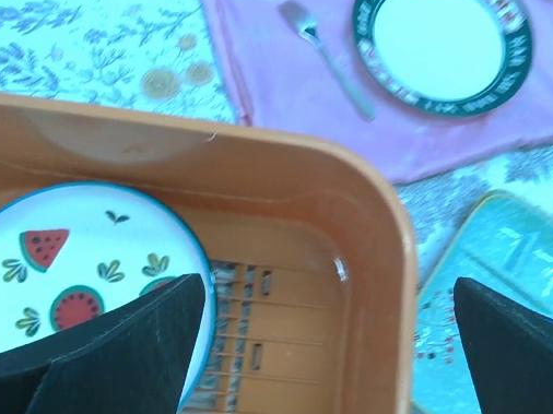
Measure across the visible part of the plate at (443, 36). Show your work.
Actual size ≈ 19.6 cm
Opposite edges: (355, 42), (532, 42)
Size in the image = 532 - 355 = 177 px
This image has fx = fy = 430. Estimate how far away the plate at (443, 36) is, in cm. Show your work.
Distance from the camera = focal length × actual size / size in the image = 430 × 19.6 / 177 = 47.6 cm
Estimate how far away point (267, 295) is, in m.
0.380
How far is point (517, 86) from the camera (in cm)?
44.9
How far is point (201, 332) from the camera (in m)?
0.312
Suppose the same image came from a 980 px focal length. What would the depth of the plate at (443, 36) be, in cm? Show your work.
Distance from the camera = focal length × actual size / size in the image = 980 × 19.6 / 177 = 108.5 cm
